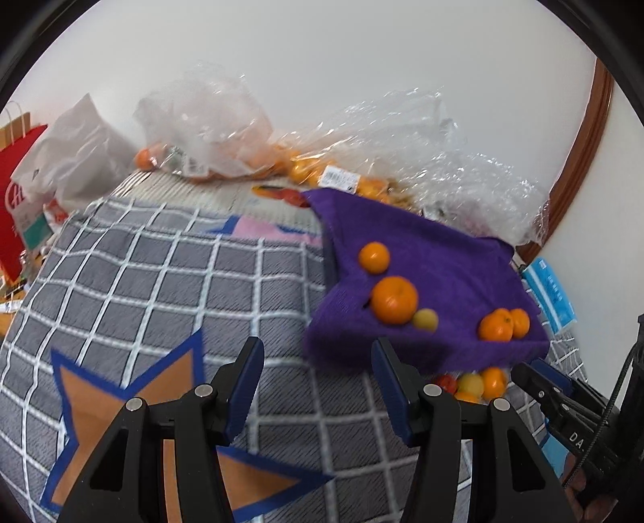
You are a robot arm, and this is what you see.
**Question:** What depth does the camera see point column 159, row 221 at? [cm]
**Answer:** 21.0 cm

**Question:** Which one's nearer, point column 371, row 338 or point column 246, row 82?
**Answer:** point column 371, row 338

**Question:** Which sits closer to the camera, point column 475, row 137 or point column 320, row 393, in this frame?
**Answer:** point column 320, row 393

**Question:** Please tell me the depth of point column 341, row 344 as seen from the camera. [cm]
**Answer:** 15.2 cm

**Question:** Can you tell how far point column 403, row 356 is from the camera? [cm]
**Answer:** 16.4 cm

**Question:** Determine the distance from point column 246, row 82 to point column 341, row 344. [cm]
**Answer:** 40.7 cm

